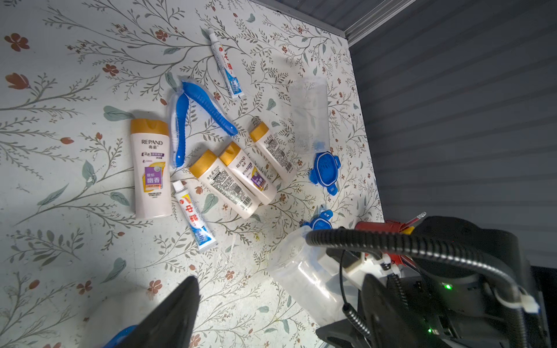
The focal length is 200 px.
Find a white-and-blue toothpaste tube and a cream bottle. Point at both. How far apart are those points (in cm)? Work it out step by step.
White-and-blue toothpaste tube: at (206, 239), depth: about 28.2 cm
Cream bottle: at (235, 158), depth: about 31.4 cm
Gap across the image: about 11.8 cm
Depth gap = 31.4 - 28.2 = 3.2 cm
Distance = sqrt(gap across the image^2 + depth gap^2) = sqrt(11.8^2 + 3.2^2) = 12.2 cm
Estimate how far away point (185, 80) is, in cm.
30.3
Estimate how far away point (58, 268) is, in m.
0.202
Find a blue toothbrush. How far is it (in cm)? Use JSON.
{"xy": [194, 91], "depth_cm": 29.4}
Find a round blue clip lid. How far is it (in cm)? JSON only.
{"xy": [323, 174], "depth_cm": 48.2}
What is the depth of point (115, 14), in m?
0.256
